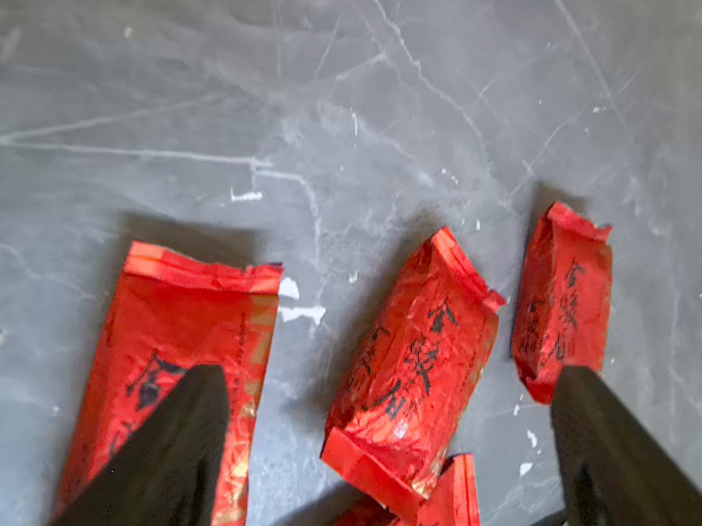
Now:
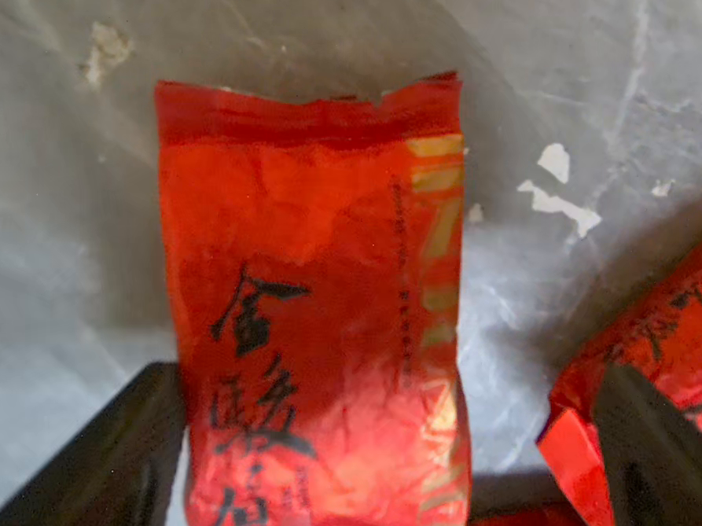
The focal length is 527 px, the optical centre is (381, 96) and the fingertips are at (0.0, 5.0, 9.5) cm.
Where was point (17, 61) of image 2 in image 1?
out of view
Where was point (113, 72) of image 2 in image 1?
out of view
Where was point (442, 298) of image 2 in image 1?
[255, 388]
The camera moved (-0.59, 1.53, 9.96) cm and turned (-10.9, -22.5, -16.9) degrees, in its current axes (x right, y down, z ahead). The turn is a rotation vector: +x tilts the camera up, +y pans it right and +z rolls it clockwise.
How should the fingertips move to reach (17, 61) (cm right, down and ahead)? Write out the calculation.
Match in image 1: out of view, so can't triangulate
Depth by eye ≈ 9.3 cm
Right of the camera = (x − centre x) × depth ÷ focal length = (17 − 381) × 9.3 ÷ 527 = -6.4 cm
Down from the camera = (y − centre y) × depth ÷ focal length = (61 − 96) × 9.3 ÷ 527 = -0.6 cm
From the fingertips = (right, down, depth) − fingertips = (-6.4, -0.6, 9.3) − (0.0, 5.0, 9.5) = (-6.4, -5.6, -0.2) cm
Between the fingers? no
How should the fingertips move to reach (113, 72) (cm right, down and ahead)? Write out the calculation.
Match in image 1: out of view, so can't triangulate
Depth by eye ≈ 9.7 cm
Right of the camera = (x − centre x) × depth ÷ focal length = (113 − 381) × 9.7 ÷ 527 = -4.9 cm
Down from the camera = (y − centre y) × depth ÷ focal length = (72 − 96) × 9.7 ÷ 527 = -0.4 cm
From the fingertips = (right, down, depth) − fingertips = (-4.9, -0.4, 9.7) − (0.0, 5.0, 9.5) = (-4.9, -5.4, 0.2) cm
Between the fingers? no
